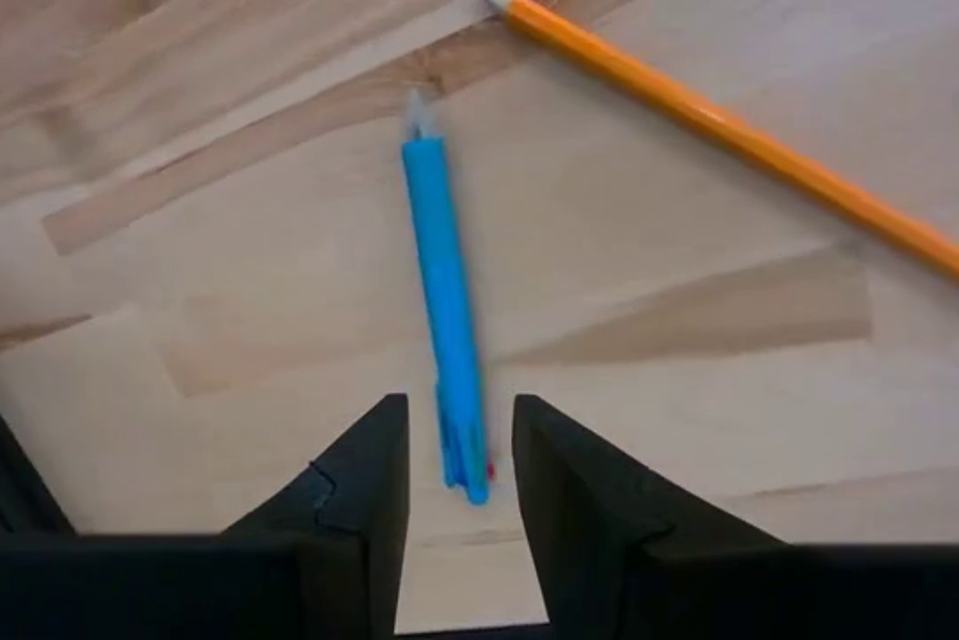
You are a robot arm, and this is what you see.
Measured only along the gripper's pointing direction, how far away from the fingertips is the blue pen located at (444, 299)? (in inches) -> Around 3.4 inches
